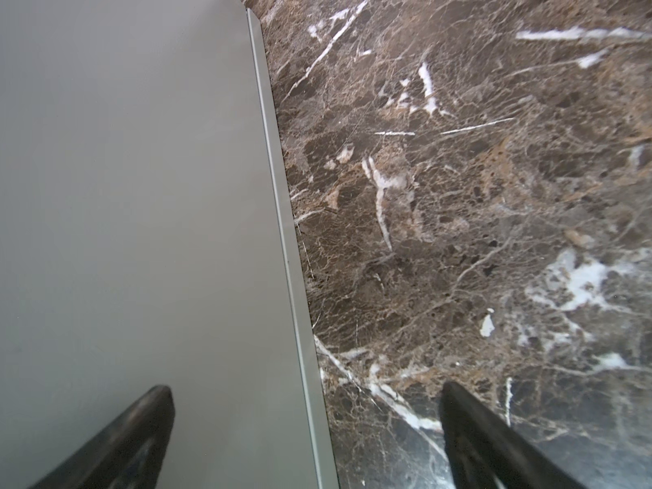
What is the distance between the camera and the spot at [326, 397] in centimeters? ~19.8 cm
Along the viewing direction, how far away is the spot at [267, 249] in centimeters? ~19.7 cm
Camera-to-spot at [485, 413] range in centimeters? ~7.9 cm
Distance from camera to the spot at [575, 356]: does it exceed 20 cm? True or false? False
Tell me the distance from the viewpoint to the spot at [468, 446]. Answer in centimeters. ~8.3 cm
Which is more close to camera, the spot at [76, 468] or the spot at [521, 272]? The spot at [76, 468]
